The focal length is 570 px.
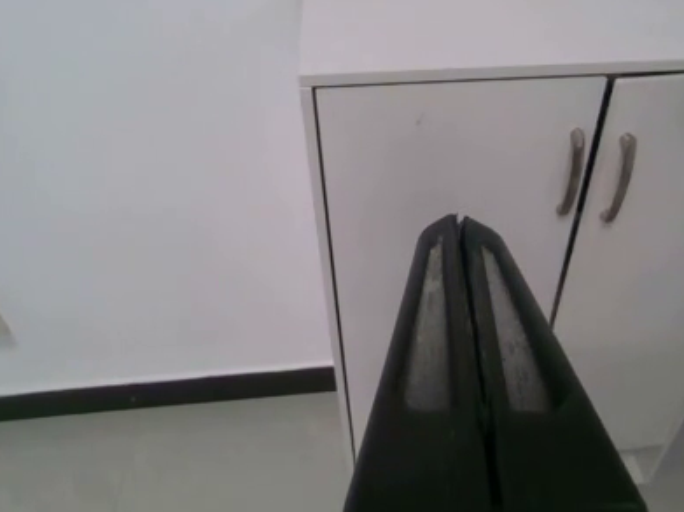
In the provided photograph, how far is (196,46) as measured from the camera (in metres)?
0.68

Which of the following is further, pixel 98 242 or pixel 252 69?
pixel 98 242

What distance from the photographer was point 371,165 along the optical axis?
0.46 m

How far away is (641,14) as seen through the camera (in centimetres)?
50.2

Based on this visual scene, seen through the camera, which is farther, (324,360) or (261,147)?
(324,360)

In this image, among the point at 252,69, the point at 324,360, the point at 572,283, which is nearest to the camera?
the point at 572,283

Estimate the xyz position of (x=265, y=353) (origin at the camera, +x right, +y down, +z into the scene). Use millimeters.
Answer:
(-130, 172, 1031)

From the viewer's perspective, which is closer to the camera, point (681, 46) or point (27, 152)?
point (681, 46)

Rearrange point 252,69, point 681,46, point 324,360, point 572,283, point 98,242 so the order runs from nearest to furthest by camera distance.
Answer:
1. point 681,46
2. point 572,283
3. point 252,69
4. point 98,242
5. point 324,360

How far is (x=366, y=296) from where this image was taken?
558 mm

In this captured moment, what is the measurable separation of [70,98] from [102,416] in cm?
61.2

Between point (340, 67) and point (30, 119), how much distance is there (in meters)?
0.48

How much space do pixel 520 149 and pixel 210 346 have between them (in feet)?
2.30

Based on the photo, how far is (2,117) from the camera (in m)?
0.73

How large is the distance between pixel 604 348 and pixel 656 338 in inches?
2.57

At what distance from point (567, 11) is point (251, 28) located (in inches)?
13.73

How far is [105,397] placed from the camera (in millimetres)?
1067

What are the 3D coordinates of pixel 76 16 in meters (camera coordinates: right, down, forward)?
(-0.283, -0.259, 0.658)

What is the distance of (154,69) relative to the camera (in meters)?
0.70

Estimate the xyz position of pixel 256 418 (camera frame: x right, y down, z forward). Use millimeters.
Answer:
(-149, 292, 1055)

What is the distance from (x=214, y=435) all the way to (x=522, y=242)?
2.368 ft

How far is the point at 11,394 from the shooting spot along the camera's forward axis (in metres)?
1.06

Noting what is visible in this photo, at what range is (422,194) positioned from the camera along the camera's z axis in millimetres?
485
